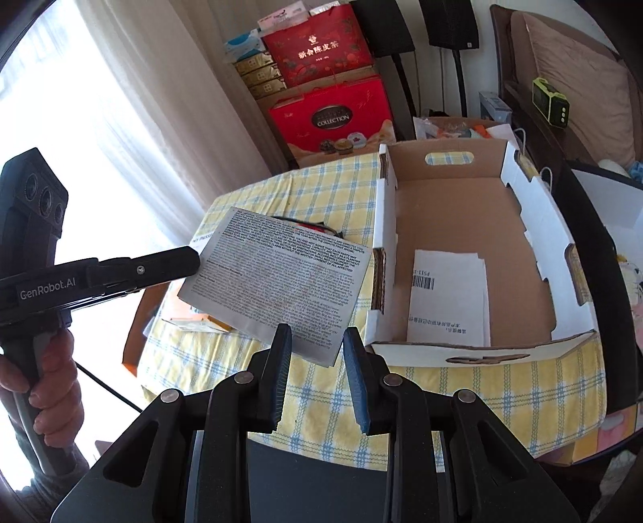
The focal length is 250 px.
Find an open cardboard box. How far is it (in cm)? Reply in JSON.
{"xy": [384, 241], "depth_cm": 19.8}
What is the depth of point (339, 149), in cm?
69.1
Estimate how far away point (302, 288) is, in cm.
13.5
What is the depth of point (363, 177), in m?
0.351
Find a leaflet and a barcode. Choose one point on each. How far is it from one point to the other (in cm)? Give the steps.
Leaflet: at (281, 282), depth ~ 13.6 cm
Barcode: at (423, 283), depth ~ 21.3 cm
Offset across the image ~ 11.9 cm
Depth offset = 21.3 - 13.6 = 7.7 cm
Distance = sqrt(offset across the image**2 + depth offset**2) = sqrt(11.9**2 + 7.7**2) = 14.2 cm
